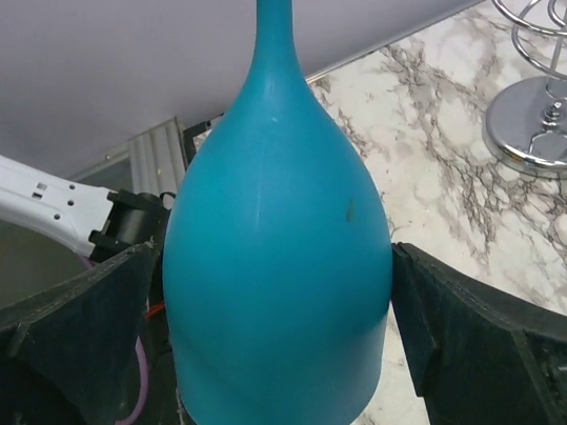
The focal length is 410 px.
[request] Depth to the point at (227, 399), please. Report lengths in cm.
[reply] ~12.3 centimeters.
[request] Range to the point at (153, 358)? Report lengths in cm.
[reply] ~49.3 centimeters.
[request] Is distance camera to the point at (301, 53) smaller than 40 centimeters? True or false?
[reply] False.
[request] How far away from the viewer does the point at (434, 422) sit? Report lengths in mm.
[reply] ~107 millimeters.
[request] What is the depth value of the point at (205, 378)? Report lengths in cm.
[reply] ~12.4 centimeters.
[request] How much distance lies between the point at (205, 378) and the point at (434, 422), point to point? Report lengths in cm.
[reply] ~6.5 centimeters.
